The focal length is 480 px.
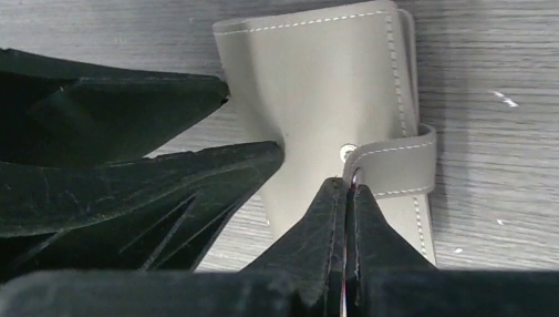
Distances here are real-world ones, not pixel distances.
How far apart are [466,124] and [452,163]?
0.058 ft

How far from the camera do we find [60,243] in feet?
0.459

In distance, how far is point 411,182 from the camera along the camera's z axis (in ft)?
0.538

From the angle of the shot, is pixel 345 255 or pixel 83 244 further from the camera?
pixel 83 244

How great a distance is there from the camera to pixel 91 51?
24.2cm

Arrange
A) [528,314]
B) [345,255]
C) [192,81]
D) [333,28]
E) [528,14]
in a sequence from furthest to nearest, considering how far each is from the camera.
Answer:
[192,81] → [333,28] → [528,14] → [345,255] → [528,314]

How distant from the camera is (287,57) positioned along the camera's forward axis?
6.85 inches

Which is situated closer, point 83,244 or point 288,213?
point 83,244

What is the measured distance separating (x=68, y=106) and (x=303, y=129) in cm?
8.0

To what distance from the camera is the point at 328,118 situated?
0.176 m

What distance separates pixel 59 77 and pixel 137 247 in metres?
0.059

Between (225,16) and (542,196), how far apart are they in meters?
0.141

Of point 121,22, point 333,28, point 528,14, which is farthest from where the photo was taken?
point 121,22

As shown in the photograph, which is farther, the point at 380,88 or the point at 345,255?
the point at 380,88

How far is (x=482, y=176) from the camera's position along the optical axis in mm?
172

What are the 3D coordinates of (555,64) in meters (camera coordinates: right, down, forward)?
(0.088, -0.030, 0.141)

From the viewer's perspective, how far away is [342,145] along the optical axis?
0.178m

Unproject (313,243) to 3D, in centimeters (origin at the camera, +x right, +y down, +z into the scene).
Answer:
(0.7, 1.7, 9.5)

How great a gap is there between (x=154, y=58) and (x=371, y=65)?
0.109 meters

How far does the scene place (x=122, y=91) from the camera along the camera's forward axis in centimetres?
17.7

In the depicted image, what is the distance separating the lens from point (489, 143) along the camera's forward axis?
16.4cm

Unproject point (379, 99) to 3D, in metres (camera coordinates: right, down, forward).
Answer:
(0.035, -0.021, 0.162)
